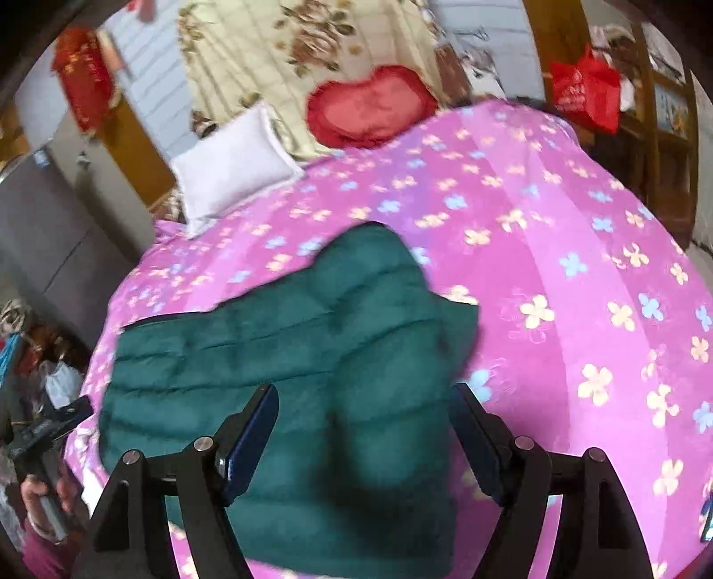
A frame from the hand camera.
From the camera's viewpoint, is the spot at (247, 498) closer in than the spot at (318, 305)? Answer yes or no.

yes

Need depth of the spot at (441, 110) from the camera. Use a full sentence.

In this image, the depth of the spot at (441, 110) is roughly 71.2 centimeters.

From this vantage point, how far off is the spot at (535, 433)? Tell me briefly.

The spot at (535, 433) is at a depth of 17.3 centimeters.

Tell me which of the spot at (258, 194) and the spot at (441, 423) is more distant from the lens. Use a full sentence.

From the camera's viewpoint, the farther of the spot at (258, 194) and the spot at (441, 423) is the spot at (258, 194).

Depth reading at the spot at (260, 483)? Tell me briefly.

The depth of the spot at (260, 483) is 14.5 centimeters.

